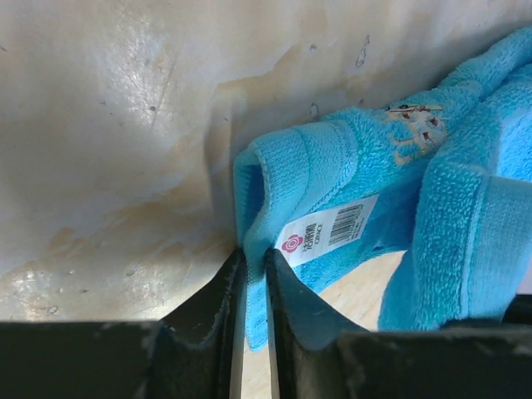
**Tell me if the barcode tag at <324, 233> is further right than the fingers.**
Yes.

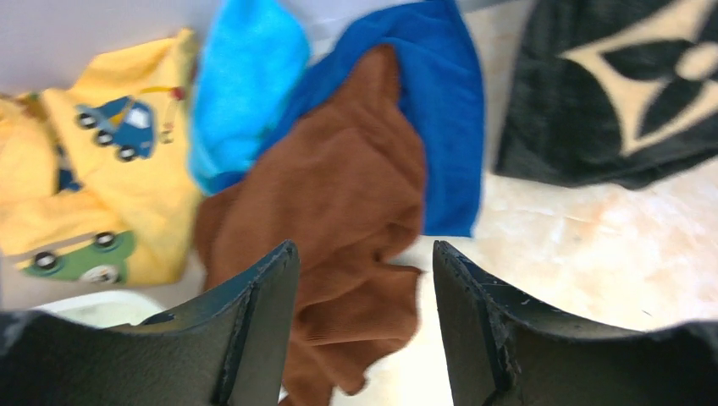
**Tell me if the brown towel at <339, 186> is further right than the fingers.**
No.

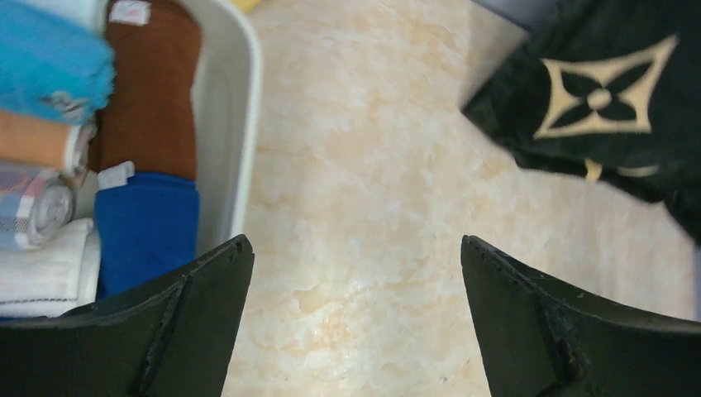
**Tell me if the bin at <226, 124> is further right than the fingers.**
No.

